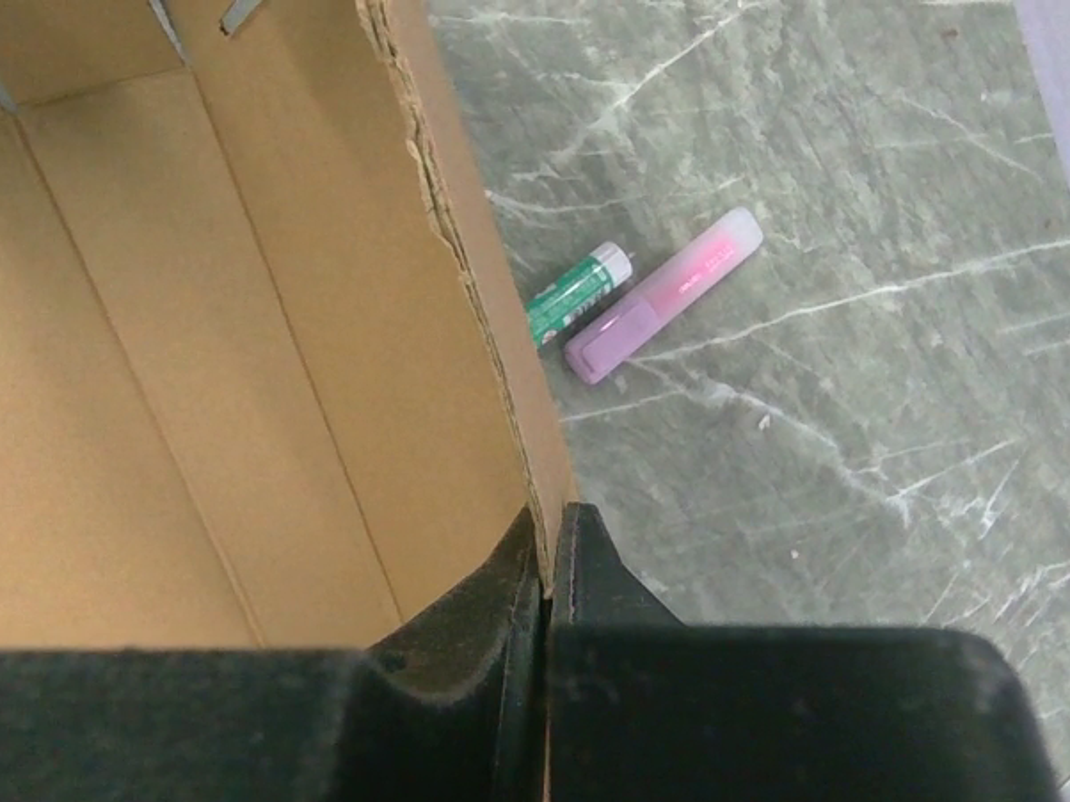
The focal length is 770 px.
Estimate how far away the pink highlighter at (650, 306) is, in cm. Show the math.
Physical size ≈ 11.7 cm
Endpoints: (575, 369), (754, 220)
Size in the image = √((754 - 575)² + (369 - 220)²) = 233 px
Distance from the camera = focal length × physical size / size in the image = 770 × 11.7 / 233 = 38.7 cm
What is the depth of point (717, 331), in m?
0.397
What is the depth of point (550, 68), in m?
0.354
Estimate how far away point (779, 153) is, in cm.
39.9
